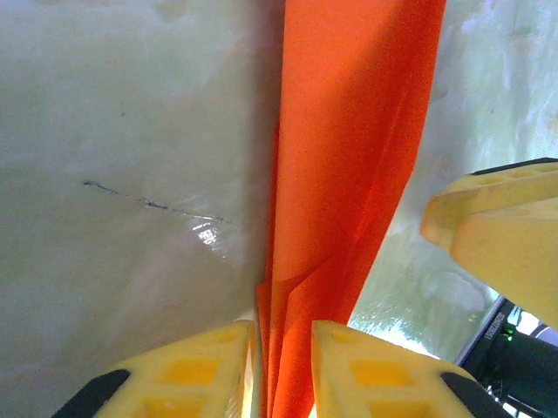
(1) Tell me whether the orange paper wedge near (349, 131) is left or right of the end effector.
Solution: right
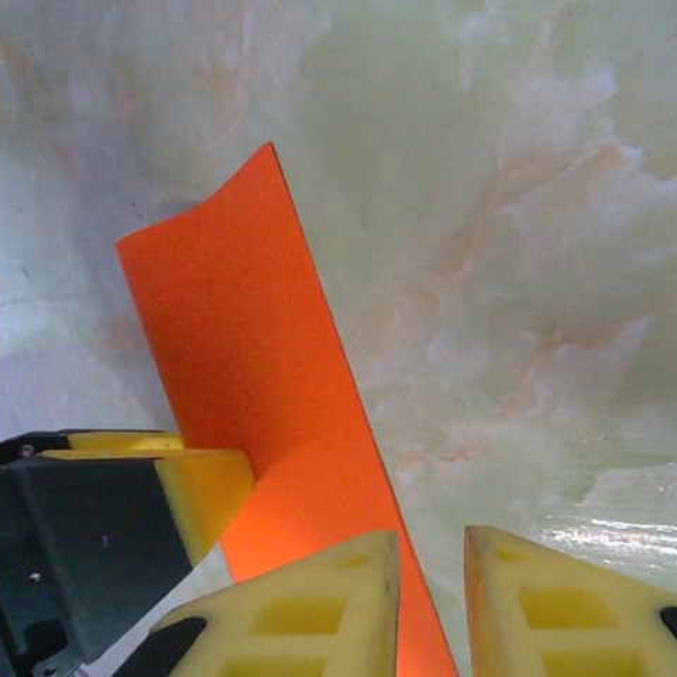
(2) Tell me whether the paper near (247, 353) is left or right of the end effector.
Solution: left
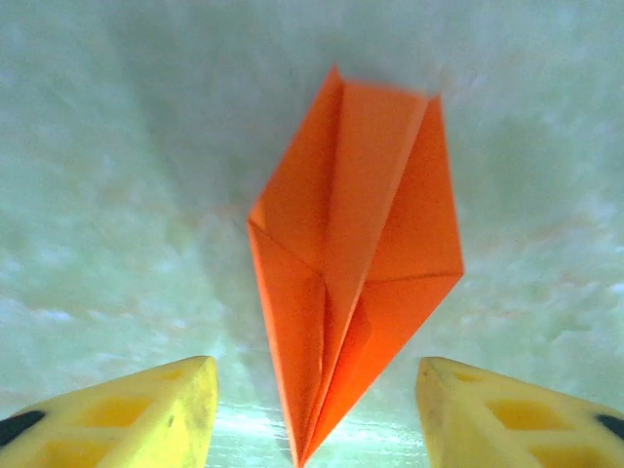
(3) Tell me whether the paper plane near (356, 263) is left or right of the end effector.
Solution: right
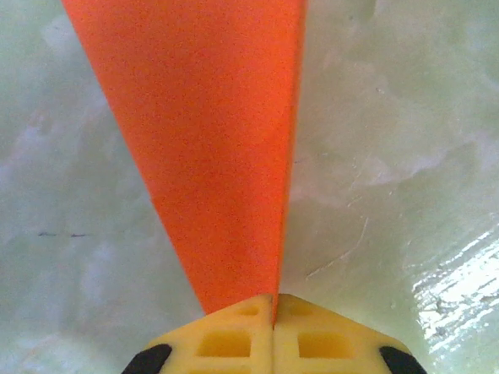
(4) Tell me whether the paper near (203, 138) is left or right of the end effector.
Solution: left
